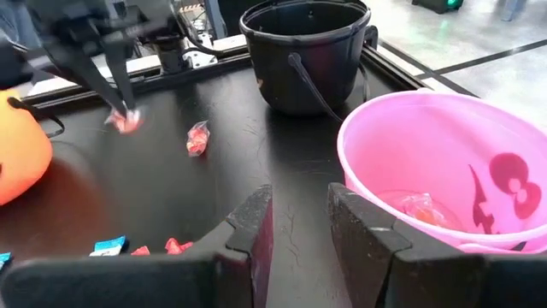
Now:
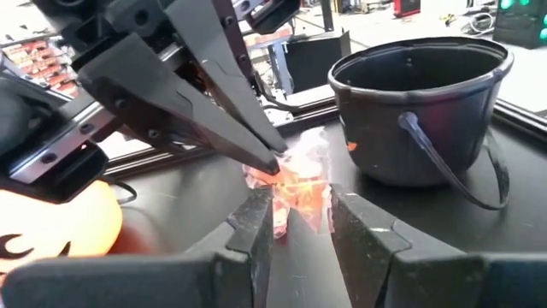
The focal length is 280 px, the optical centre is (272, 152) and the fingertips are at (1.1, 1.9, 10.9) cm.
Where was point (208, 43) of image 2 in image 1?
out of view
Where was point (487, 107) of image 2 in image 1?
[351, 51]
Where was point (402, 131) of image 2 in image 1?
[292, 68]
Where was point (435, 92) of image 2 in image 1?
[313, 37]
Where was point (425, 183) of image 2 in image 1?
[310, 112]
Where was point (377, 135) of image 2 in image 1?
[276, 72]
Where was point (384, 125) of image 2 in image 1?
[279, 63]
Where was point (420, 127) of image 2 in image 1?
[303, 65]
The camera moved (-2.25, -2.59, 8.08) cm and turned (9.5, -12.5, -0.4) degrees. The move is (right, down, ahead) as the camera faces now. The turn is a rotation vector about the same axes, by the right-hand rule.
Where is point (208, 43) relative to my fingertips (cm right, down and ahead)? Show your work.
Match in image 1: out of view, so can't triangulate
Depth: about 11.7 cm
Right of the camera = (x - centre x) * depth / focal length = (208 - 272) * 11.7 / 280 = -2.7 cm
Down from the camera = (y - centre y) * depth / focal length = (43 - 152) * 11.7 / 280 = -4.6 cm
Offset = (right, down, depth) - fingertips = (-2.7, -4.6, 11.7) - (1.1, 1.9, 10.9) = (-3.8, -6.5, 0.8) cm
Between the fingers? no
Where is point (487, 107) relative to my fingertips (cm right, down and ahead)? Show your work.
Match in image 1: (351, 51)
Lens distortion: small
Without the rotation = (351, 51) rotated by (-9.5, 12.5, 0.4) degrees = (418, 95)
Shift in x = 418 - 487 = -69 px
Pixels from centre = 418 - 272 = 146 px
Depth = (focal length * move right - pixels from centre * move ahead) / shift = (280 * (-2.25) - 146 * 8.08) / (-69) = (-630 - 1179.68) / (-69) = -1809.68 / (-69) = 26.2 cm
Right of the camera: about 20.4 cm
Down from the camera: about -4.2 cm
Offset = (right, down, depth) - fingertips = (20.4, -4.2, 26.2) - (1.1, 1.9, 10.9) = (19.3, -6.1, 15.3) cm
Between the fingers? no
